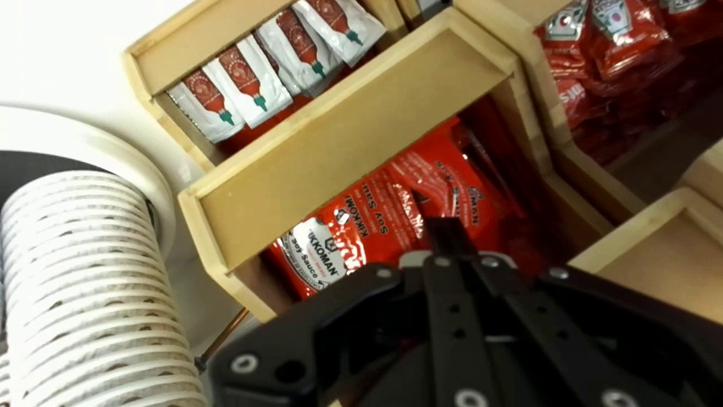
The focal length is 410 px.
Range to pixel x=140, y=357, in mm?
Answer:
222
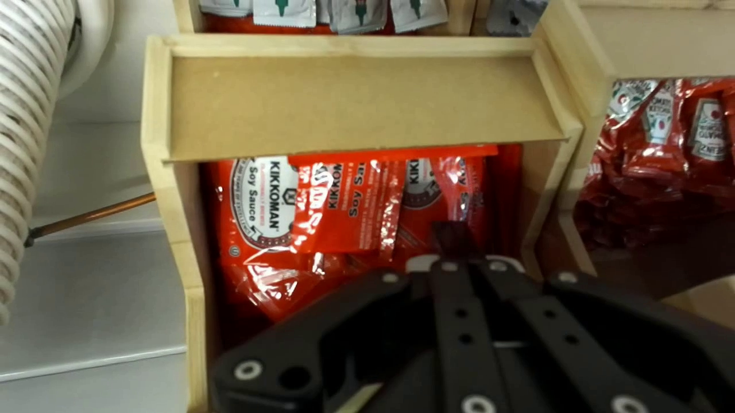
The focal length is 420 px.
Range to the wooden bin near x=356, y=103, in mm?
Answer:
144
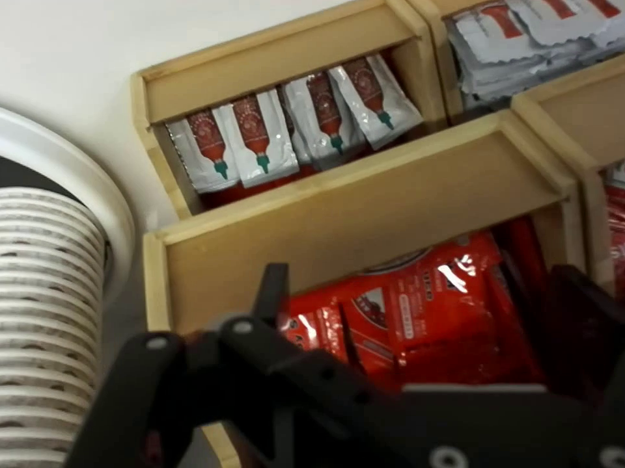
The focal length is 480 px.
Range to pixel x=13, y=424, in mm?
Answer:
210
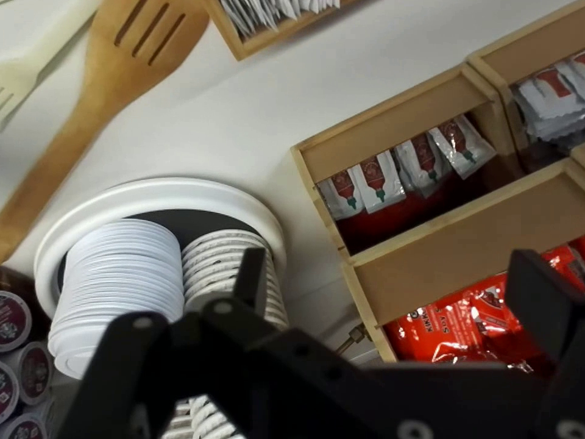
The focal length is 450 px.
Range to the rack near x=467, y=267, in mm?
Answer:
267
